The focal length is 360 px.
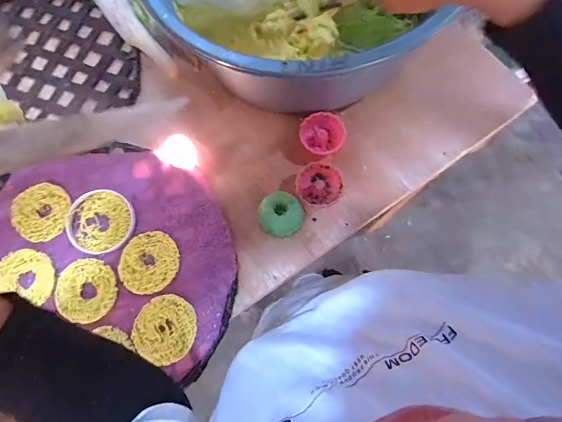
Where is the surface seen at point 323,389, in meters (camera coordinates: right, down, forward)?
(0.032, 0.136, 0.289)

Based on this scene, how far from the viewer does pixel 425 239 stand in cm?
140.2

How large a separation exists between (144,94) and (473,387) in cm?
53.1

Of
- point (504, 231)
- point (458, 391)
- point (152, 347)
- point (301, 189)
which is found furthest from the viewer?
point (504, 231)

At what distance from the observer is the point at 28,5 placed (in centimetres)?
58.1

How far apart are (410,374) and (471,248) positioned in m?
1.29

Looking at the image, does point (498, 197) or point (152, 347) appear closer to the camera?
point (152, 347)

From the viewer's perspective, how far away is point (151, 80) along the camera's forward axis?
1.792 feet

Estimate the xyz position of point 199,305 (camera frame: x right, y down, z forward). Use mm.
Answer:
(-105, 118, 460)

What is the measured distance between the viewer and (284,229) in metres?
0.47

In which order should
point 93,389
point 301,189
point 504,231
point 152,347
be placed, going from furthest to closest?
point 504,231 > point 301,189 > point 152,347 > point 93,389

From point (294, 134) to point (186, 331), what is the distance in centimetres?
30.9

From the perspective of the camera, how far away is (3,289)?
17.98 inches

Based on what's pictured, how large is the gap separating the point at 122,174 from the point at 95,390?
0.938 feet

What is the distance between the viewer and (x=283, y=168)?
0.53m

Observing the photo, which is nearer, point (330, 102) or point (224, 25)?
point (224, 25)

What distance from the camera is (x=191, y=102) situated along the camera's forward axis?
539 millimetres

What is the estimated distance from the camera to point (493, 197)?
142.6 cm

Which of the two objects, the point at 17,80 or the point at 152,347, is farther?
the point at 17,80

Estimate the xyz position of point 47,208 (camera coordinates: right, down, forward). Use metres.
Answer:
(-0.321, -0.004, 0.477)

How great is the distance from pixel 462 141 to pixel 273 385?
421 mm

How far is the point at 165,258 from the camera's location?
1.541 ft

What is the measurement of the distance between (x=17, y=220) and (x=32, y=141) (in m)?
0.34
